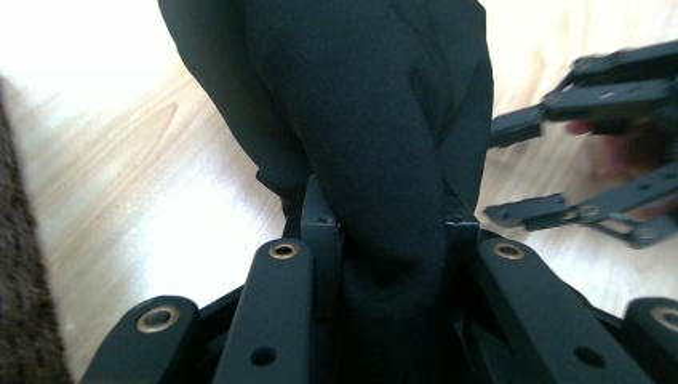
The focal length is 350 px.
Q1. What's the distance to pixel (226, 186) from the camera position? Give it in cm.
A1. 19.3 cm.

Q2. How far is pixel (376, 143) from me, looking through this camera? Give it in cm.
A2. 7.1 cm.

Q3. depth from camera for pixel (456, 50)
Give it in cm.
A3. 10.8 cm.

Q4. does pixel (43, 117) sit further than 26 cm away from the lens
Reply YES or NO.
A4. NO.

